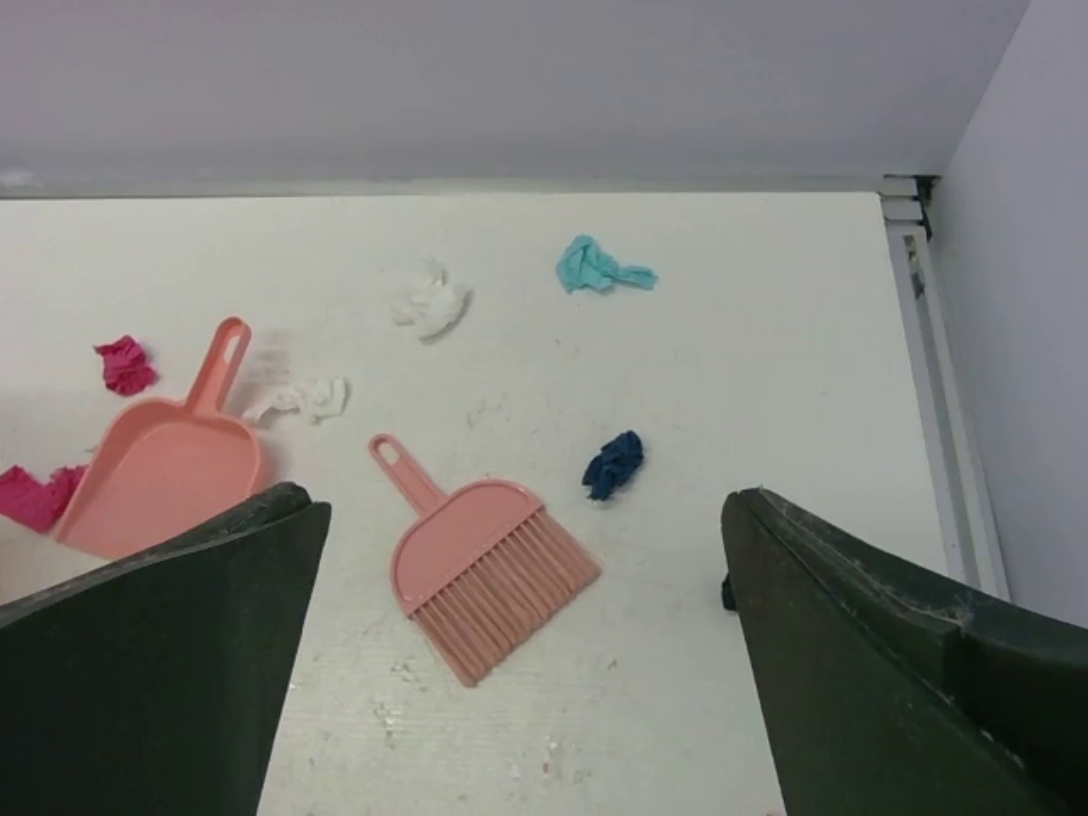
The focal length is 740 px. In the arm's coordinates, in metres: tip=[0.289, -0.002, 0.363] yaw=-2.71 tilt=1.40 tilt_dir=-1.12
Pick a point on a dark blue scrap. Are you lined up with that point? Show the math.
Dark blue scrap: at (612, 463)
Going straight down, the gripper lands at: (593, 725)
Error right in the image ≈ 0.021 m
Error up in the image ≈ 0.173 m
Image right, in the arm's axes = (cos(yaw), sin(yaw)) = (cos(-2.71), sin(-2.71)) = (-0.908, -0.418)
Image up, in the arm's axes = (-sin(yaw), cos(yaw)) = (0.418, -0.908)
Move = error right × image right + error up × image up = 0.021 × (-0.908, -0.418) + 0.173 × (0.418, -0.908) = (0.053, -0.166) m
Target = tip + move = (0.289, -0.002) + (0.053, -0.166) = (0.342, -0.168) m
Length of the move = √(0.053² + (-0.166)²) = 0.174 m
Lined up (within 0.02 m)? 0.174 ≥ 0.02, so no
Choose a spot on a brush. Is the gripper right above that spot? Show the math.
Brush: at (481, 563)
Going straight down, the gripper lands at: (593, 725)
Error right in the image ≈ -0.073 m
Error up in the image ≈ 0.106 m
Image right, in the arm's axes = (cos(yaw), sin(yaw)) = (cos(-2.71), sin(-2.71)) = (-0.908, -0.418)
Image up, in the arm's axes = (-sin(yaw), cos(yaw)) = (0.418, -0.908)
Move = error right × image right + error up × image up = -0.073 × (-0.908, -0.418) + 0.106 × (0.418, -0.908) = (0.111, -0.066) m
Target = tip + move = (0.289, -0.002) + (0.111, -0.066) = (0.400, -0.068) m
Length of the move = √(0.111² + (-0.066)²) = 0.129 m
Lined up (within 0.02 m)? 0.129 ≥ 0.02, so no
